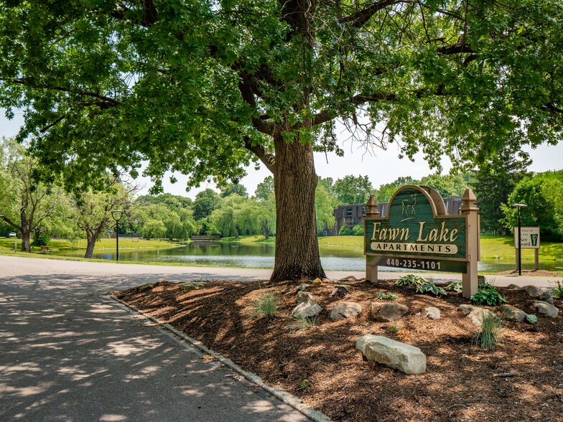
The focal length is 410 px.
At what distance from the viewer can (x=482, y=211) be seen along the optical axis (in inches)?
2352

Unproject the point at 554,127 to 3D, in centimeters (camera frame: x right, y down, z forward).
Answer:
(694, -212, 1031)

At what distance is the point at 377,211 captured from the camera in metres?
8.12

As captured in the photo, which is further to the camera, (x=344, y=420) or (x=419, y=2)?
(x=419, y=2)

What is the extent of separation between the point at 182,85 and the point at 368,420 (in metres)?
4.81

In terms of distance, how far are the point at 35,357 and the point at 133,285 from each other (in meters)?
7.27

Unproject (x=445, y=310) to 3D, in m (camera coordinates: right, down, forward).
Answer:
(2.34, 1.42, 5.79)

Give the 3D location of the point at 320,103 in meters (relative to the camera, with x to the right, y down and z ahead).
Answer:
(0.75, -2.05, 7.76)

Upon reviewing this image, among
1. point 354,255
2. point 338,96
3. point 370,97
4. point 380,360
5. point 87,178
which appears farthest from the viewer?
point 354,255

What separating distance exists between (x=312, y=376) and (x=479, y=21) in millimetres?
5389

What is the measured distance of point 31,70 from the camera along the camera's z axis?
8141mm

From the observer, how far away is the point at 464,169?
14195mm

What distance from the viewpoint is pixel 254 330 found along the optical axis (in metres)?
5.84

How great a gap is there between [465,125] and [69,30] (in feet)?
27.3

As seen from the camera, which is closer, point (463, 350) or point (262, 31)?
point (463, 350)

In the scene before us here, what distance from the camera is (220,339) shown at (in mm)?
5879

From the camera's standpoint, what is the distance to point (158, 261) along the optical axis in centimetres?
2853

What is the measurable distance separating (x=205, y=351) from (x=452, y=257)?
4.06m

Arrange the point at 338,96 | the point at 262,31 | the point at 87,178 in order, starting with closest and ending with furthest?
the point at 262,31 < the point at 338,96 < the point at 87,178

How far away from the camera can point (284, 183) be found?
350 inches

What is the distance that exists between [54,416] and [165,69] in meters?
5.60

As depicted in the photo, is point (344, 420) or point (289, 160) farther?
point (289, 160)

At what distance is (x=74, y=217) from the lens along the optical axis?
3077 cm
